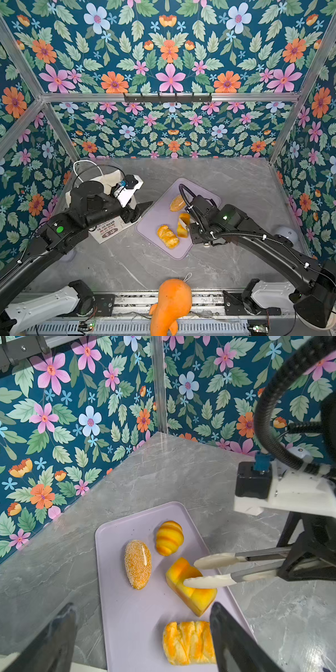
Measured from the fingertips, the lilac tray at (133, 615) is 0.34 meters away.
